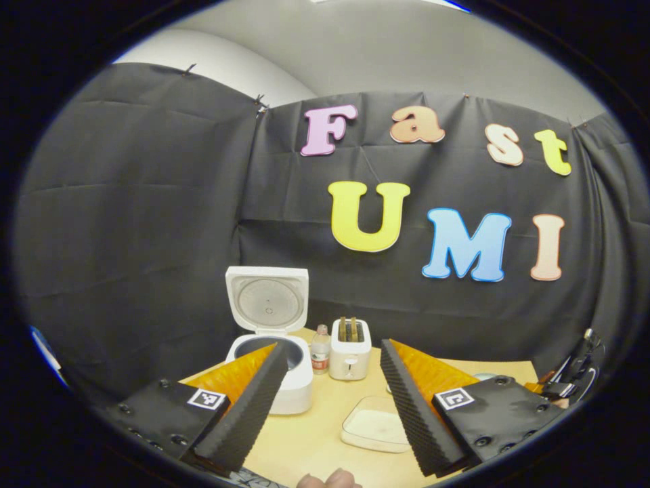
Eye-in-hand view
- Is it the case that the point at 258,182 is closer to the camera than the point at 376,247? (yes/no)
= No.
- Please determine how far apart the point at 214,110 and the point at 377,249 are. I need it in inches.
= 48.3
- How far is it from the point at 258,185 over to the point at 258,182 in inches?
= 0.8
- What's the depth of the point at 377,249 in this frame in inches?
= 35.2
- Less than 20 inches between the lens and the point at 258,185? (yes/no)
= No.
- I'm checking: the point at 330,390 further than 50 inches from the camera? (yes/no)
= No.
